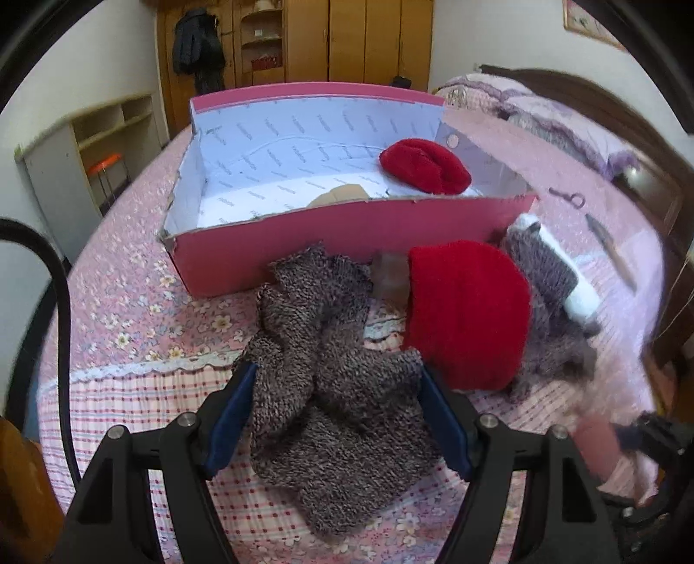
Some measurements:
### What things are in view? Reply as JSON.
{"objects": ["open pink box", "red fabric items", "dark grey knitted fabric", "bed", "floral bedspread", "scissors", "knife-like tool", "wooden wardrobe", "dark hanging garment", "orange-topped stool", "black gripper"]}

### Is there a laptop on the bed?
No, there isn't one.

### Which is at a greater distance from the camera, the pink box @ column 347, row 242 or the red knitted hat @ column 469, row 313?
the pink box

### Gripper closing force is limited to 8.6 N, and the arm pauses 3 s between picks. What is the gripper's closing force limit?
The closing force limit is 8.6 N.

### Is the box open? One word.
Yes

